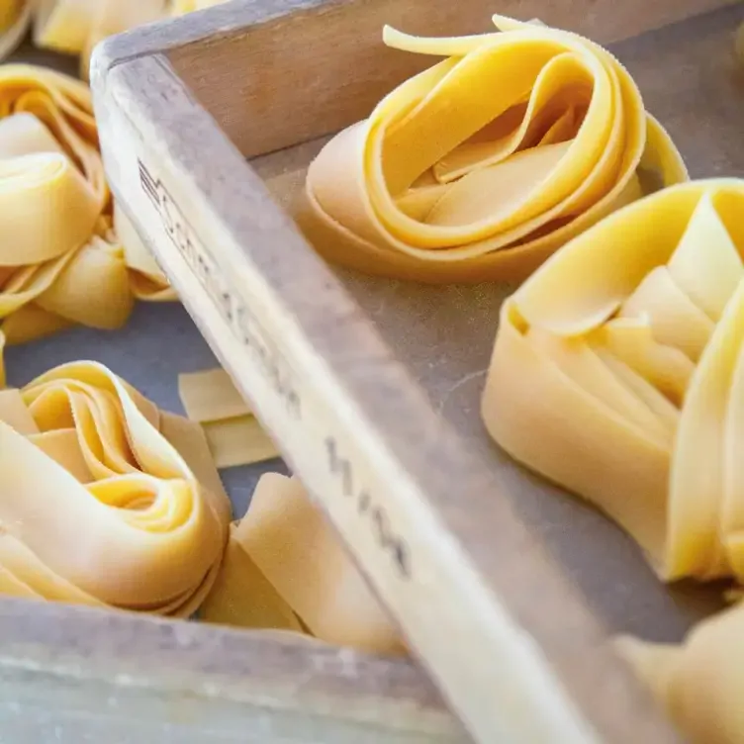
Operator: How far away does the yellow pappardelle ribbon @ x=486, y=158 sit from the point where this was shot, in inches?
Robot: About 16.0 in.
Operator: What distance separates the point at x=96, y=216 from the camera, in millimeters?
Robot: About 485 mm.
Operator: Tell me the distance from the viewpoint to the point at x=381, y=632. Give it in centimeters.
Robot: About 35.5 cm.
